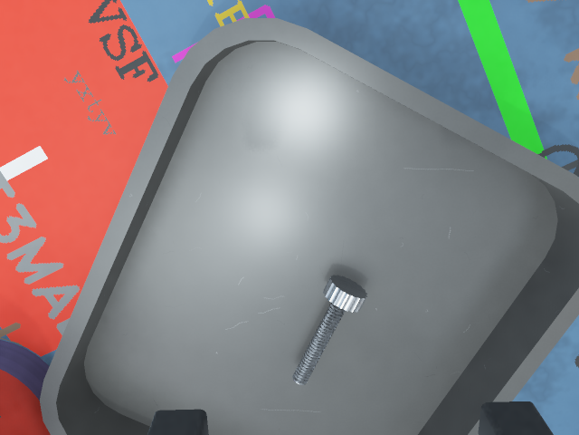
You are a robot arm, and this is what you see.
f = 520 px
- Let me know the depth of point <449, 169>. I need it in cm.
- 23.1 cm.
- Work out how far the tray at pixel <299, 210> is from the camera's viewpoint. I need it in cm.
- 23.9 cm.
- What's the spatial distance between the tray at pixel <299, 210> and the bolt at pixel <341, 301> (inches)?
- 1.8 in.
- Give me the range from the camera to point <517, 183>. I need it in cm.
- 23.3 cm.
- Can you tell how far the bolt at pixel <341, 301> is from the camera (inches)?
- 9.1 in.
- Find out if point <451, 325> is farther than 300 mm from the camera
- No.
